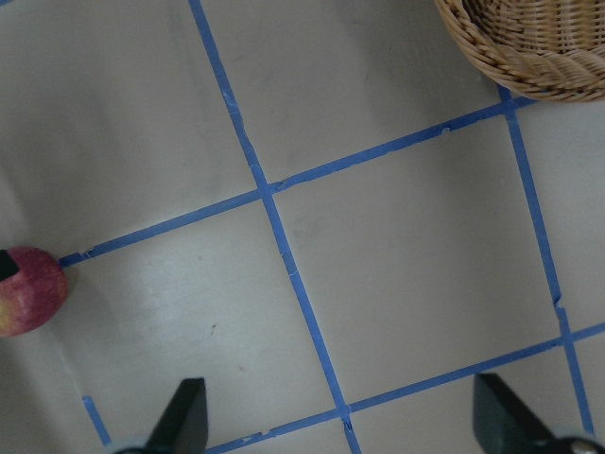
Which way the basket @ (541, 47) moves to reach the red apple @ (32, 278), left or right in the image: left.
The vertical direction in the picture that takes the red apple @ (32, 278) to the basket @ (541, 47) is up.
